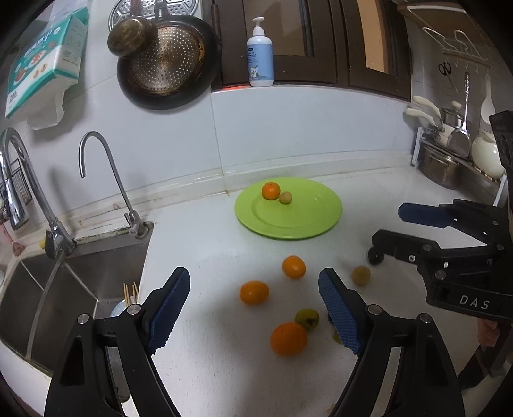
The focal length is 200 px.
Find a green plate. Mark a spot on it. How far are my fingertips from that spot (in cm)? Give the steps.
Where the fingertips would meet: pixel (254, 269), depth ≈ 13.1 cm
Green plate: pixel (307, 224), depth ≈ 35.3 cm
Ahead = object depth − fingertip depth = 35.3 − 13.1 = 22.2 cm
Right of the fingertips ≈ 9.9 cm
Down from the fingertips ≈ -2.2 cm
Straight-line distance = √(ahead² + right² + down²) = √(22.2² + 9.9² + (-2.2)²) = 24.4 cm
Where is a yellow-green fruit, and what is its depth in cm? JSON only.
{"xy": [306, 318], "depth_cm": 19.5}
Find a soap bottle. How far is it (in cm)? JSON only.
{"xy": [259, 54], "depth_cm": 32.8}
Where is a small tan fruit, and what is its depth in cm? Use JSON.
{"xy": [285, 198], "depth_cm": 40.5}
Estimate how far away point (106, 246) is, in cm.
37.9
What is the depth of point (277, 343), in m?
0.170
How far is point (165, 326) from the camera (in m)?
0.073
